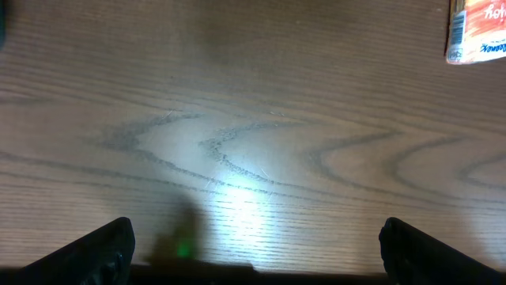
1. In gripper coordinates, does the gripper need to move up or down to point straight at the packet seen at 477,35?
up
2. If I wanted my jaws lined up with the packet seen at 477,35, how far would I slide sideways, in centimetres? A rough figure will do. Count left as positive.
-21
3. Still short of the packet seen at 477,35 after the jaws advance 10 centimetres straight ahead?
yep
